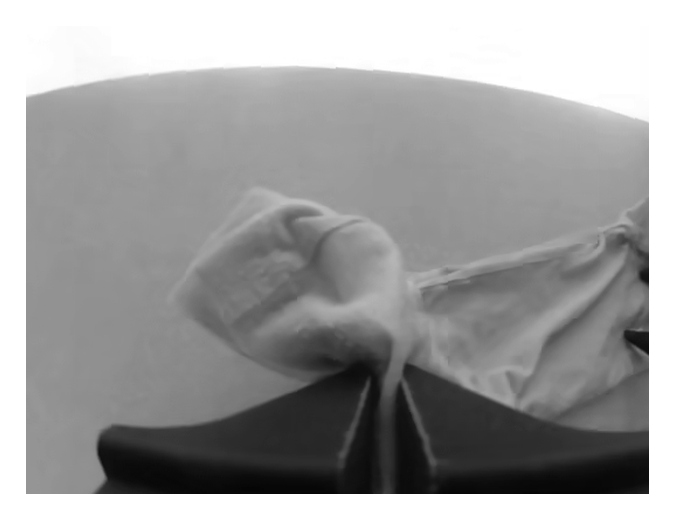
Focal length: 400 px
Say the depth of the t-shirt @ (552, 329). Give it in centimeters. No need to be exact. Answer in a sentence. Seen from the camera, the t-shirt @ (552, 329) lies at a depth of 27 centimetres.
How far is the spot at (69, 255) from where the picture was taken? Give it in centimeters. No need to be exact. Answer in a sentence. The estimated depth of the spot at (69, 255) from the camera is 20 centimetres.
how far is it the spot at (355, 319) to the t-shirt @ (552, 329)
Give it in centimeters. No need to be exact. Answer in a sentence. The segment joining the spot at (355, 319) and the t-shirt @ (552, 329) has a length of 23 centimetres.
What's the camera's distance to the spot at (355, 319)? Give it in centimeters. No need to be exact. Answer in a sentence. The camera sees the spot at (355, 319) at a depth of 11 centimetres.
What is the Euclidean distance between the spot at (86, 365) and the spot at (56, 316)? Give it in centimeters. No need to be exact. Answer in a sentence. In the real scene, the spot at (86, 365) and the spot at (56, 316) are separated by 3 centimetres, point to point.
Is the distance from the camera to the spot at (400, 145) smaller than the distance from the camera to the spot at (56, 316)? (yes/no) no
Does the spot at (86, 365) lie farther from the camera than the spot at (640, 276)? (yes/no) no
